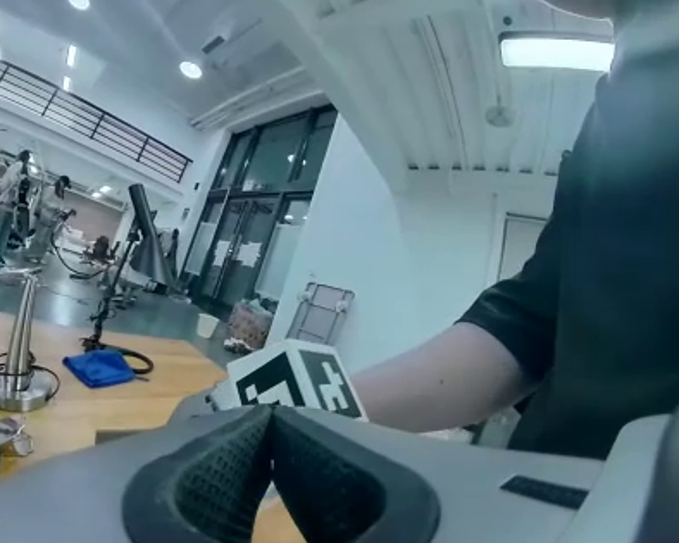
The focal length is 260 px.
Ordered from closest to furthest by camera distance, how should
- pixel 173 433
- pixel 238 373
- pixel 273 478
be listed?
pixel 173 433, pixel 273 478, pixel 238 373

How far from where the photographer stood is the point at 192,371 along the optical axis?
739 mm

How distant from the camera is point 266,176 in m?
4.526

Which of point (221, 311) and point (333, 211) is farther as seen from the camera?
point (221, 311)

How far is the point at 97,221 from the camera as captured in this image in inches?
151.89

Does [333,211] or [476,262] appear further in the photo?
[333,211]

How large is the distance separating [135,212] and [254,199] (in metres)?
4.198

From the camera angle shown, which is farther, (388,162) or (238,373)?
(388,162)

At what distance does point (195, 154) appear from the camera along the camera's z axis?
5.279 meters

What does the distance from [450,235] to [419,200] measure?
0.531 meters

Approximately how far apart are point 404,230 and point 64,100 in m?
6.004

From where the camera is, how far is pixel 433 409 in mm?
256

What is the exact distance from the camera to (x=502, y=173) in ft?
8.590

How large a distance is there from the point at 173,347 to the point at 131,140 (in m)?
5.453

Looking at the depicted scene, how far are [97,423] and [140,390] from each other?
0.191 metres

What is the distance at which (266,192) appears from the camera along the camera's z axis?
14.165 ft

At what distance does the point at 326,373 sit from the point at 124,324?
9.382 ft

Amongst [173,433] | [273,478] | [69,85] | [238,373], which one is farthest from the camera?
[69,85]

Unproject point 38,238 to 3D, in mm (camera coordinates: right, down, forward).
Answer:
(-4034, -529, 2057)

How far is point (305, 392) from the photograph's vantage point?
14.6 centimetres

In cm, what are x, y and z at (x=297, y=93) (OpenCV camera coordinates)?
(-59.1, -312.6, 406.3)

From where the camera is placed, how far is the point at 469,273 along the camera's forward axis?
8.395 ft

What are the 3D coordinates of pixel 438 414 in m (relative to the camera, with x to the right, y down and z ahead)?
(0.111, 0.148, 0.258)
